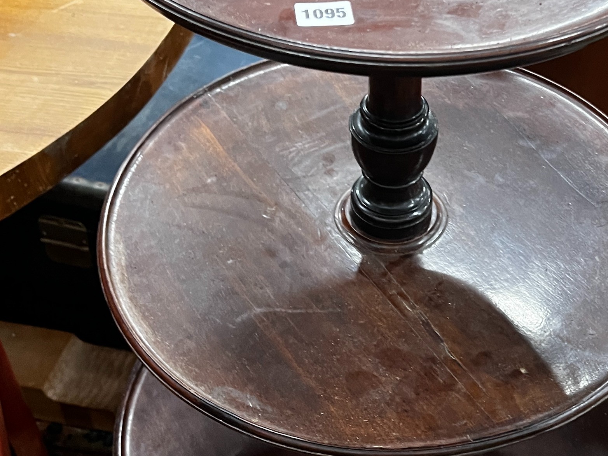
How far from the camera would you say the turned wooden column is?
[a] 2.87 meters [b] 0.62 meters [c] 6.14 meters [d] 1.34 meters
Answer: [d]
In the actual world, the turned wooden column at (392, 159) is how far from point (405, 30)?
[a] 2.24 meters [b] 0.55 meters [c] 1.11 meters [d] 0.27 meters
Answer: [d]
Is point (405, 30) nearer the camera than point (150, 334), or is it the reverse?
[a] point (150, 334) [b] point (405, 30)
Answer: [b]
